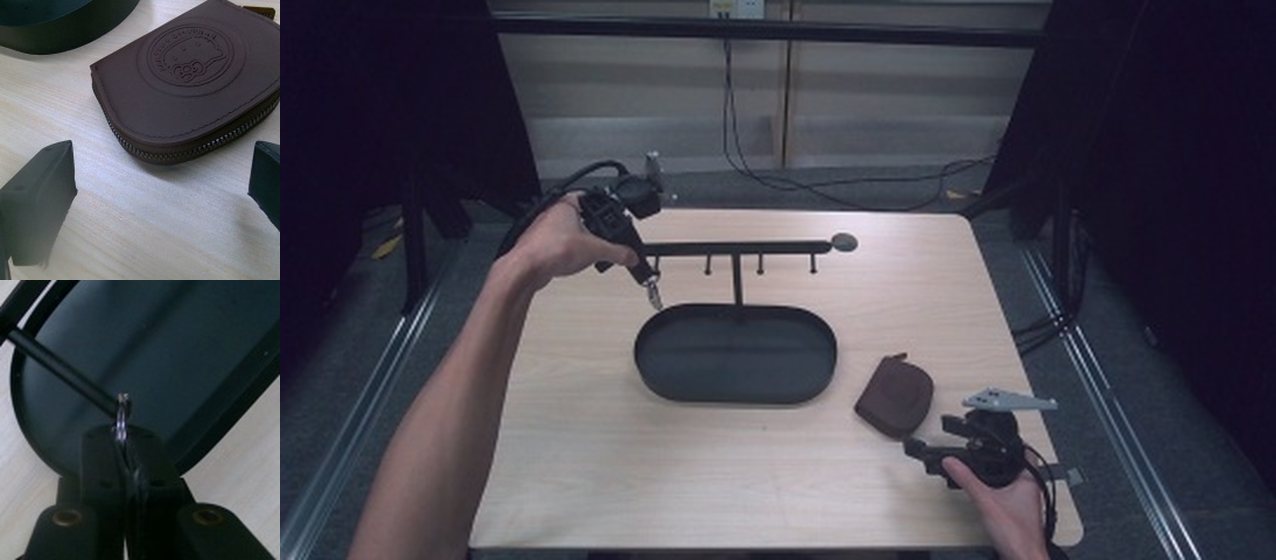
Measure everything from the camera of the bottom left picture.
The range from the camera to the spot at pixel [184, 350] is 29.2 cm.
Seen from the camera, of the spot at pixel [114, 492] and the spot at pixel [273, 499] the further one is the spot at pixel [273, 499].
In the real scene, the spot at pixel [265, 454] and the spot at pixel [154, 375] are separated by 10.5 cm, point to point.
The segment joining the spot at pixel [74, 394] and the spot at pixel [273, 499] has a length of 17.5 cm.
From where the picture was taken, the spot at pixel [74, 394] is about 27.9 cm away.
